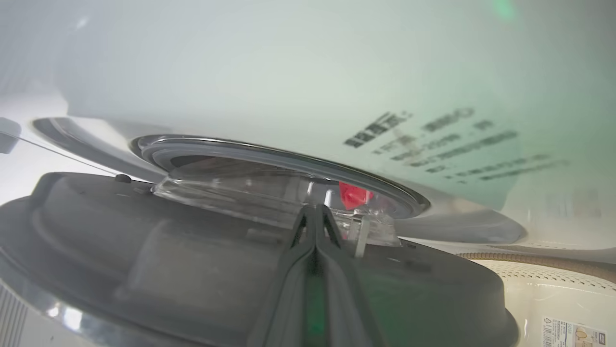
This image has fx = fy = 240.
| est. distance point (563, 319) to point (522, 313) (millimeters) | 56 |
| point (563, 319) distance to camera (millimeters) | 349 |
| estimated depth of point (533, 306) (millimeters) | 378 |
| point (513, 299) ↔ point (533, 306) distance (millimeters) | 45 |
| depth at point (522, 313) (millimeters) | 375 |
| point (513, 299) depth (millimeters) | 375 |
